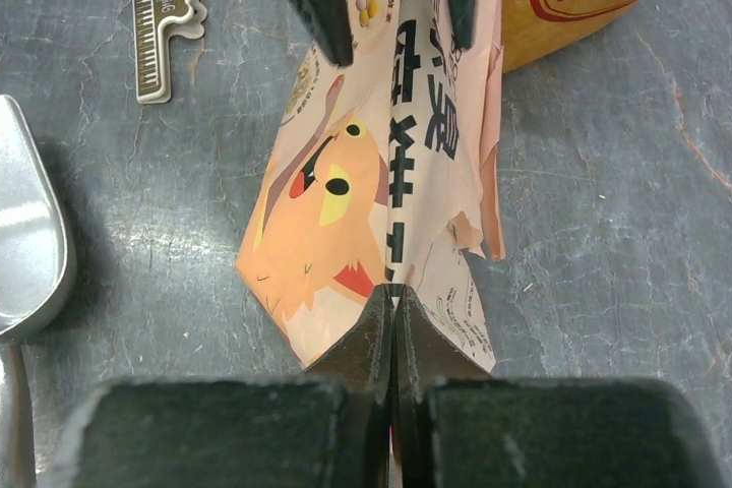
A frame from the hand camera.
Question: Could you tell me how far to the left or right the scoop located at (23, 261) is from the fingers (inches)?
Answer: Left 8.3in

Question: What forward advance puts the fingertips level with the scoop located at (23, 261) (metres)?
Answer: 0.069m

